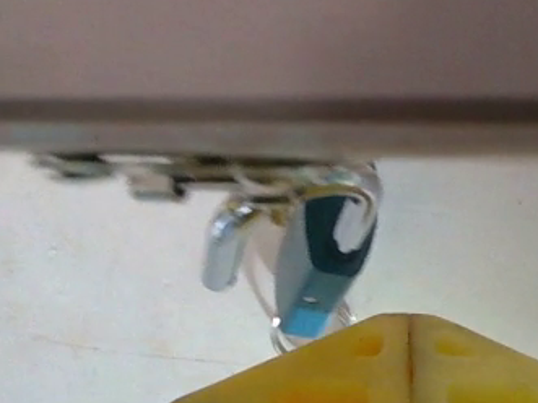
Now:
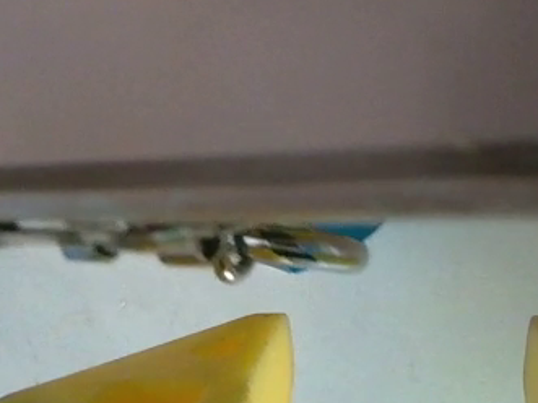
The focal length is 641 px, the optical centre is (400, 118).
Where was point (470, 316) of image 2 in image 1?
[433, 250]
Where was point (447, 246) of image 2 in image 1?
[413, 184]
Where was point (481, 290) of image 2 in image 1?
[445, 225]
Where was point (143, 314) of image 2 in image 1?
[77, 261]
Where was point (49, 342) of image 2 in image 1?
out of view
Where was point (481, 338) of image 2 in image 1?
[443, 271]
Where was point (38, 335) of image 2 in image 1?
out of view
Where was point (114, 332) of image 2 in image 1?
[40, 281]
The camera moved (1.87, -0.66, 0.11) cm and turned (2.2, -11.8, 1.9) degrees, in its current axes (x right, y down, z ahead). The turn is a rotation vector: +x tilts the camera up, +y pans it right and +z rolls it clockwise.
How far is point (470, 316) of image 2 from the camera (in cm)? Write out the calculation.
Same point in image 1: (433, 250)
Lens distortion: small
With the camera's turn undone = (433, 250) rotated by (-2.2, 11.8, -1.9) degrees = (575, 277)
Disparity in x = 575 - 470 = 105 px
Pixels from centre = 575 - 400 = 175 px
Depth = (focal length * move right - pixels from centre * move ahead) / disparity = (641 * 1.87 - 175 * 0.11) / 105 = (1198.67 - 19.25) / 105 = 1179.42 / 105 = 11.2 cm
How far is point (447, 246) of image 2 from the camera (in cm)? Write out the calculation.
Same point in image 1: (413, 184)
Lens distortion: small
With the camera's turn undone = (413, 184) rotated by (-2.2, 11.8, -1.9) degrees = (551, 208)
Disparity in x = 551 - 447 = 104 px
Pixels from centre = 551 - 400 = 151 px
Depth = (focal length * move right - pixels from centre * move ahead) / disparity = (641 * 1.87 - 151 * 0.11) / 104 = (1198.67 - 16.61) / 104 = 1182.06 / 104 = 11.4 cm
